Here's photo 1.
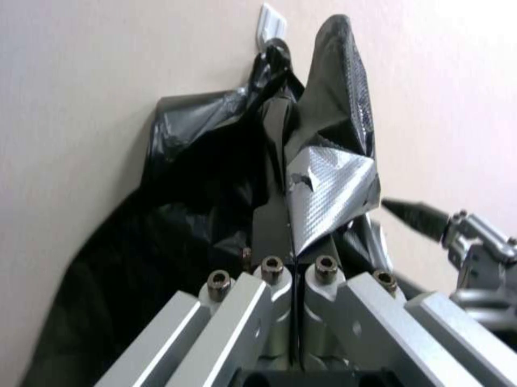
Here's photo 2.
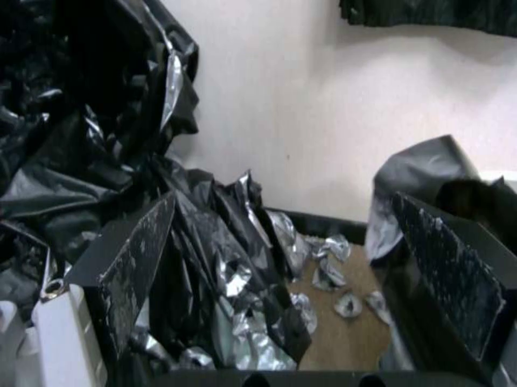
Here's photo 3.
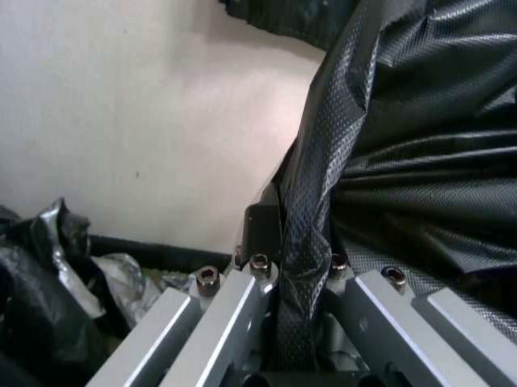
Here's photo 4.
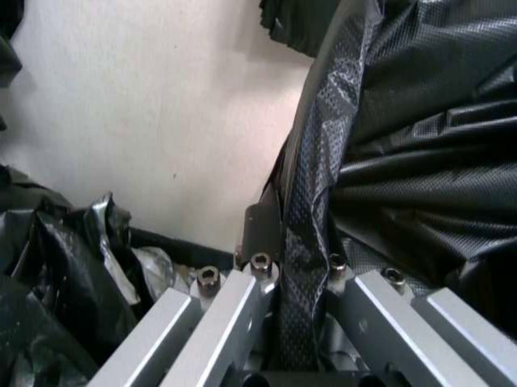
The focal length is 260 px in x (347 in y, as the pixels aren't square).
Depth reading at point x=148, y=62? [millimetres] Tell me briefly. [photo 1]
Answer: Somewhere near 323mm.
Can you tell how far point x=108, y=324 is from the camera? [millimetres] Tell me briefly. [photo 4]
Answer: Maybe 319mm.
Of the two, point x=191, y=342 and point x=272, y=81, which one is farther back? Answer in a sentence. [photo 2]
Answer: Point x=272, y=81 is further away.
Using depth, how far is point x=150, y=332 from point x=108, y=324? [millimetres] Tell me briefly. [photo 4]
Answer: Around 300mm, point to point.
